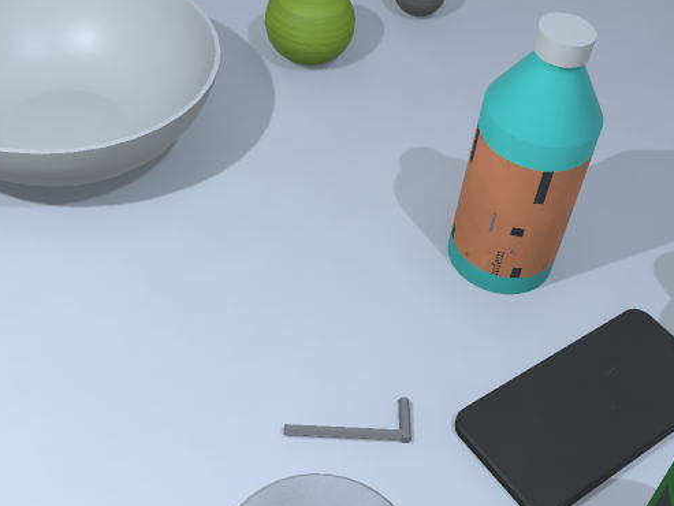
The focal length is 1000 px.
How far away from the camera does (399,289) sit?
589mm

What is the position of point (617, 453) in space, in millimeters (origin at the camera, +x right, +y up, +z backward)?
(145, -104, -514)

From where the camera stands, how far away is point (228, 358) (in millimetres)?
544

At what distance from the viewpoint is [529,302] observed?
591 mm

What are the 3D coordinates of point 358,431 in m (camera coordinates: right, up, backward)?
(0.011, -0.091, -0.513)

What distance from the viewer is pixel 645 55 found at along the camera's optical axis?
785 mm

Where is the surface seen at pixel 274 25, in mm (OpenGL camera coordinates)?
(-44, 159, -699)

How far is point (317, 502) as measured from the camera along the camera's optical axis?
0.369 m

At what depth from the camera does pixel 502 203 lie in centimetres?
54.5

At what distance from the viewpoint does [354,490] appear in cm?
37.3

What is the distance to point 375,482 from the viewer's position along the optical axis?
1.640 feet

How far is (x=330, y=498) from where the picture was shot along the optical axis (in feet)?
1.214
